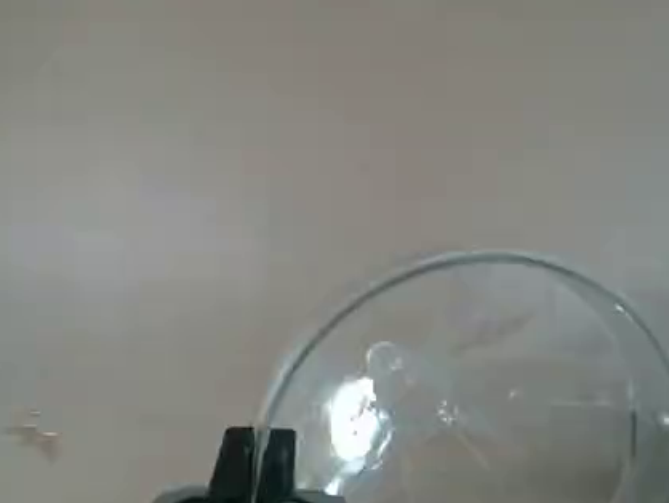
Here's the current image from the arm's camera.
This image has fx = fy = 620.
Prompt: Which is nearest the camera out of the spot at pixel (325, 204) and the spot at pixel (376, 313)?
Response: the spot at pixel (376, 313)

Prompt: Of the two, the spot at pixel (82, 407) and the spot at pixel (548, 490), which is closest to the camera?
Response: the spot at pixel (548, 490)

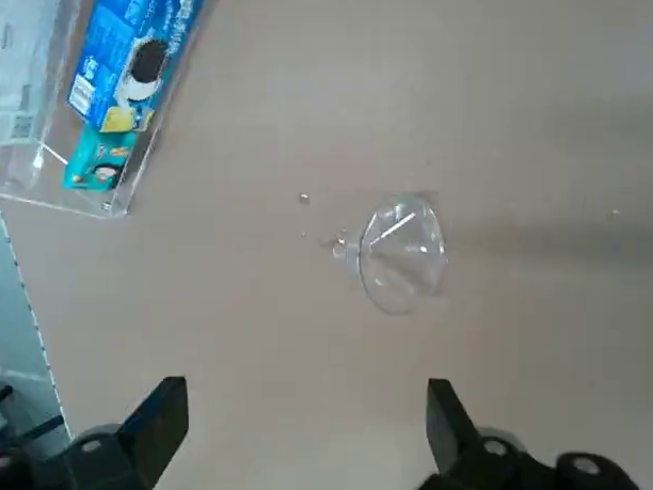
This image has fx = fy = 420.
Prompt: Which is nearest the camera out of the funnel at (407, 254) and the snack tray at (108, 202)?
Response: the funnel

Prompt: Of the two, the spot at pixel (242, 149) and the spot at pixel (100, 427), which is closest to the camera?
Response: the spot at pixel (242, 149)

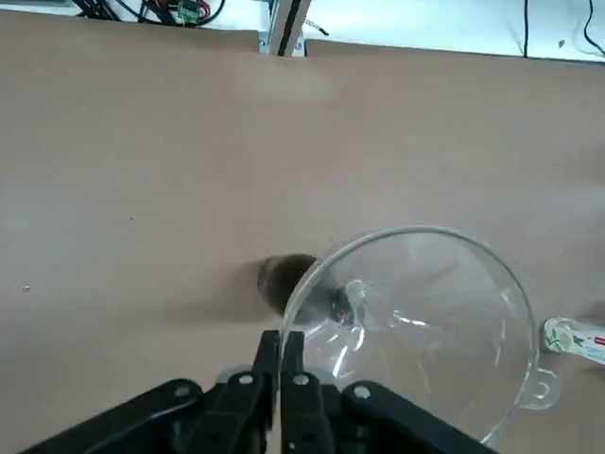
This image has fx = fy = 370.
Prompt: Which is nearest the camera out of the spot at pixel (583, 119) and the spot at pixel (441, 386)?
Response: the spot at pixel (441, 386)

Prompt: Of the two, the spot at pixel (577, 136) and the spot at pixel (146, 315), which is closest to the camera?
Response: the spot at pixel (146, 315)

